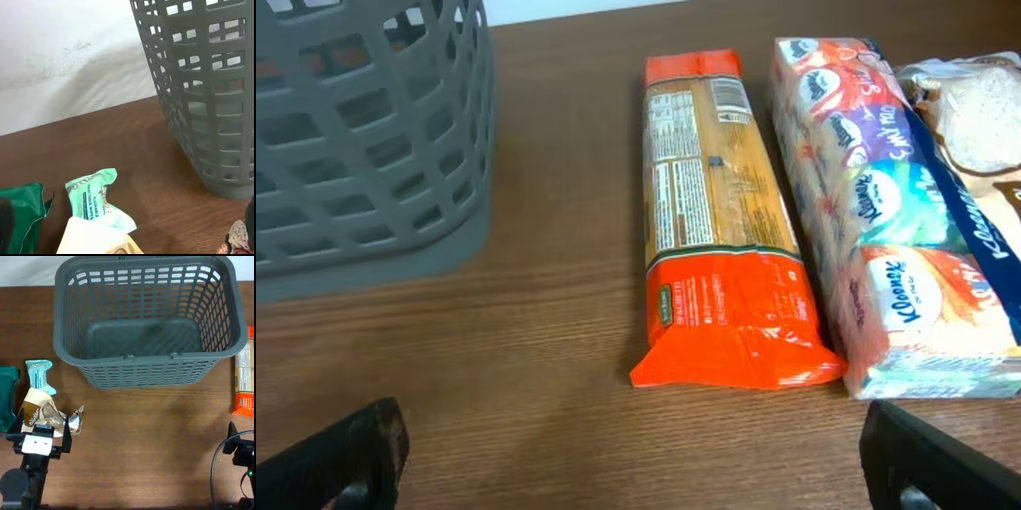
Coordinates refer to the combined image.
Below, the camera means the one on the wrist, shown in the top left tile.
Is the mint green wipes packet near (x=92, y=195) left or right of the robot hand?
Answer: Left.
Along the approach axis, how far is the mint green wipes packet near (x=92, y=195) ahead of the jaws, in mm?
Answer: Approx. 150 millimeters.
